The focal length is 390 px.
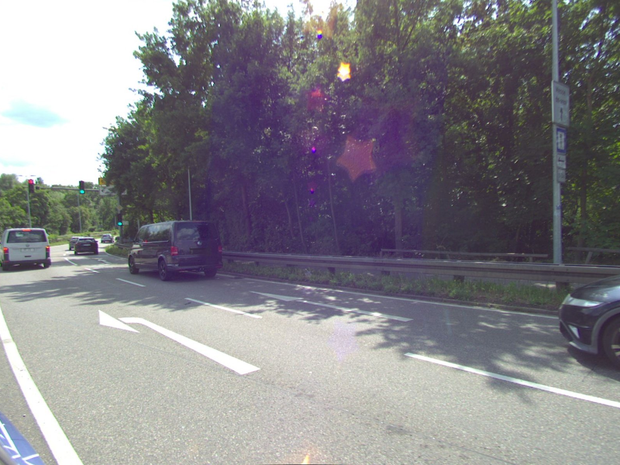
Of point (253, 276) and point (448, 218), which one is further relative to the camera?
point (448, 218)

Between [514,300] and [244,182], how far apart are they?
12.7 metres

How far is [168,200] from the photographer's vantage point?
29.6m

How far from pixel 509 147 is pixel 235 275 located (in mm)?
10465

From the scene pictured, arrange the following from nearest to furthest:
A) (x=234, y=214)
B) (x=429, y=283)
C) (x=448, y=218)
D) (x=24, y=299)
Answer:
(x=429, y=283) < (x=24, y=299) < (x=448, y=218) < (x=234, y=214)

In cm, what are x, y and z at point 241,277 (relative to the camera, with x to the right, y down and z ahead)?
(-245, 156, 1378)

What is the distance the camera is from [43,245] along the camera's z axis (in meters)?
18.4

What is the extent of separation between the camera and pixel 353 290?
994cm

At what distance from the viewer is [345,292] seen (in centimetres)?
989

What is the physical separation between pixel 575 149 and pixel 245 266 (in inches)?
430

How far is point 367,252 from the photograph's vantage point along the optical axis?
54.4ft

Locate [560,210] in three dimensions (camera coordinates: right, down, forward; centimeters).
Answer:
(726, -63, 1132)

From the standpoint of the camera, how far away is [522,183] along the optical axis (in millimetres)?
11788

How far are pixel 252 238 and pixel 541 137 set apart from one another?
561 inches

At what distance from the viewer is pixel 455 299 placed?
8048 mm

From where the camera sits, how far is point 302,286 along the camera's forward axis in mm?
11175

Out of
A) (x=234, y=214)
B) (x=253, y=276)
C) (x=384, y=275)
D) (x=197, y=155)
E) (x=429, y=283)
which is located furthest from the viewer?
(x=234, y=214)

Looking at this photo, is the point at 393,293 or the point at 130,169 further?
the point at 130,169

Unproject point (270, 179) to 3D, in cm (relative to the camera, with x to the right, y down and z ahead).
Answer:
(-160, -207, 1568)

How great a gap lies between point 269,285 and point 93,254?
25.7 m

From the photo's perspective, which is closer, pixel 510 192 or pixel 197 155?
pixel 510 192

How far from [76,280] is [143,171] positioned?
1440cm

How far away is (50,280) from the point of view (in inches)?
553
